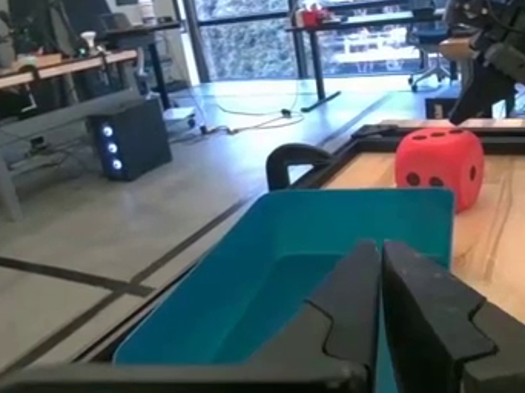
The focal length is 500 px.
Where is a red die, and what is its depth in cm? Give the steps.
Pixel: (438, 152)
Edge pixels: (399, 145), (483, 179)
Size in the image = sqrt((483 - 399)^2 + (179 - 145)^2) = 91 px
Real size ≈ 10.7 cm
Depth = focal length * real size / size in the image = 500 * 10.7 / 91 = 58.8 cm
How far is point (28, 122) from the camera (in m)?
3.097
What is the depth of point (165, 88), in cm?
500.3
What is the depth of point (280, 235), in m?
0.489
